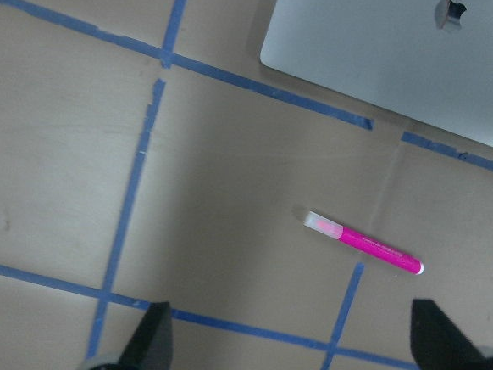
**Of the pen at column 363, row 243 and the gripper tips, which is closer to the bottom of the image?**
The gripper tips are closer to the bottom edge than the pen at column 363, row 243.

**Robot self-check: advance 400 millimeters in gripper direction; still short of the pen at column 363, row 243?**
No.

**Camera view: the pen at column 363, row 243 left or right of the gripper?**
Should be right.

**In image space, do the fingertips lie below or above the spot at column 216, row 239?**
In the picture, the fingertips are below the spot at column 216, row 239.

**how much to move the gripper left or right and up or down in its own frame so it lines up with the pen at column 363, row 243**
It's 103 millimeters to the right and 54 millimeters down.

